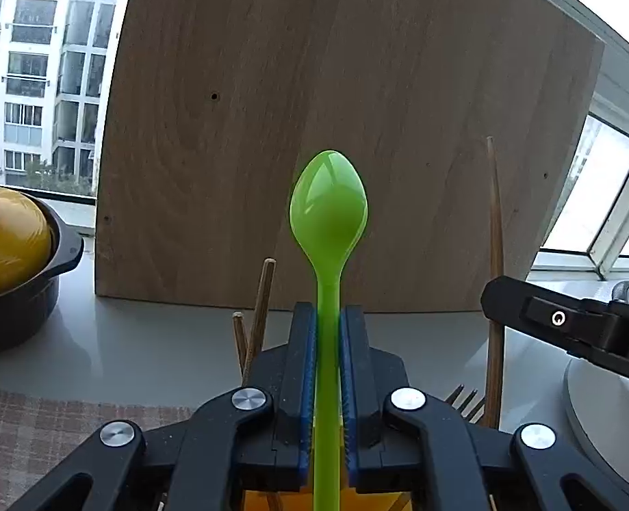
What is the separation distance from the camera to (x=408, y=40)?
0.35 m

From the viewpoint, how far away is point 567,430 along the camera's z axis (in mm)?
387

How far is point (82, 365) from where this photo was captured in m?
0.31

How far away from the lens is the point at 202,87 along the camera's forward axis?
12.52 inches

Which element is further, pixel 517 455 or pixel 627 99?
pixel 627 99

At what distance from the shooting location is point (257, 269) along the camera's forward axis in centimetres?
41.6

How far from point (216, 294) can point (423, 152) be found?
254 millimetres

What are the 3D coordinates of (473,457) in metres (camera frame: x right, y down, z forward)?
(0.027, 0.037, 0.065)

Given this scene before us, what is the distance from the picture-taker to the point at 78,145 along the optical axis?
0.43m

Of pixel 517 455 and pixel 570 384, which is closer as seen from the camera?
pixel 517 455

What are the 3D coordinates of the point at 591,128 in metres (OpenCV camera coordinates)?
(0.508, -0.221, 0.627)

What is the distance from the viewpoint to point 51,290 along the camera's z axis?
30.9 centimetres

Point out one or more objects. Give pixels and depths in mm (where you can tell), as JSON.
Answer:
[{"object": "fork", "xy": [467, 404]}, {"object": "large wooden board", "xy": [337, 86], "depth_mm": 351}, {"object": "green plastic spoon", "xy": [328, 216], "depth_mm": 129}]

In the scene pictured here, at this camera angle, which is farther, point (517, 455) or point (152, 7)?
point (152, 7)

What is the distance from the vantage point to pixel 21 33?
0.33 metres

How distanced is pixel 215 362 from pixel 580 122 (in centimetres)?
52.8

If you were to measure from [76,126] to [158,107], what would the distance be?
0.18 metres

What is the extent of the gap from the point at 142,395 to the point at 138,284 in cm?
12.0
